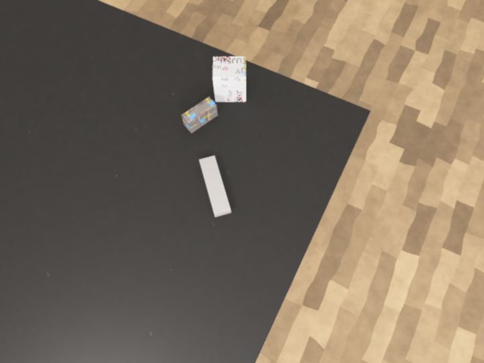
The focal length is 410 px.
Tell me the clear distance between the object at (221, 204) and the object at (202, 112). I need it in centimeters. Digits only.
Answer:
7
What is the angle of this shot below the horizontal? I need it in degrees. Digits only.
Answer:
67
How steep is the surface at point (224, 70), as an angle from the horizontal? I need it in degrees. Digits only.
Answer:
0
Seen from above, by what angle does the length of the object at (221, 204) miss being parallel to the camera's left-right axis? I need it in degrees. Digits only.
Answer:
74
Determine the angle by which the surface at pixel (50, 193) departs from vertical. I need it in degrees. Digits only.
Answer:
90
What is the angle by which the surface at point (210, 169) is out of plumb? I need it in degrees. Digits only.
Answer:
90
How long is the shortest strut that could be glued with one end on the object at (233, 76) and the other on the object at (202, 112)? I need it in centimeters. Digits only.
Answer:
2
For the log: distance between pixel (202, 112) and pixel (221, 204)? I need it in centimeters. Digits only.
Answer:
20
